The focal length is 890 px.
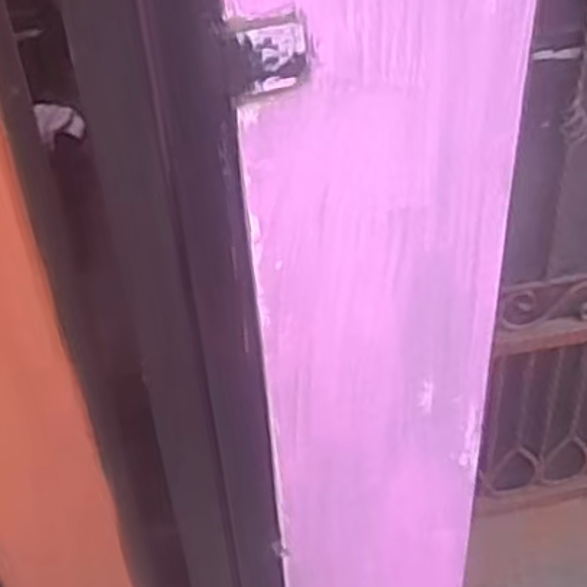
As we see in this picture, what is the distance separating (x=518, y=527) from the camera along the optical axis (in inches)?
74.32

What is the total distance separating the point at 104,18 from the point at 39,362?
0.217 m

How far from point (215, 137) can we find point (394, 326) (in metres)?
0.181

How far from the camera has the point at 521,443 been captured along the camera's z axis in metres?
1.879

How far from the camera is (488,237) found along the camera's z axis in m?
0.562

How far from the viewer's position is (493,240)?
56.4 cm

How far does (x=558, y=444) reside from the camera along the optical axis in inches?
75.42

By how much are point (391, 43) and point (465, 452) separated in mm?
335

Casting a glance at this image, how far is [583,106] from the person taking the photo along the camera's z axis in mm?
1414

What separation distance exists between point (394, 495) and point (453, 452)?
58 millimetres

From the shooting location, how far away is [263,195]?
1.662 feet

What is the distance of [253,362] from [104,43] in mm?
218

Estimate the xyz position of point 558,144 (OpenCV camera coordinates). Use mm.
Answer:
(430, -236, 1464)

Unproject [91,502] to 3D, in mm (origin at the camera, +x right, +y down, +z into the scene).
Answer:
(-148, 154, 647)

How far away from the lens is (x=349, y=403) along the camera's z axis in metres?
0.617

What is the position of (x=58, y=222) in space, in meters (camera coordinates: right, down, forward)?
(-0.131, -0.038, 0.511)

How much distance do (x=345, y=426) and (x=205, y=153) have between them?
232 mm

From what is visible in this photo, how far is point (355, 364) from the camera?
0.599 meters
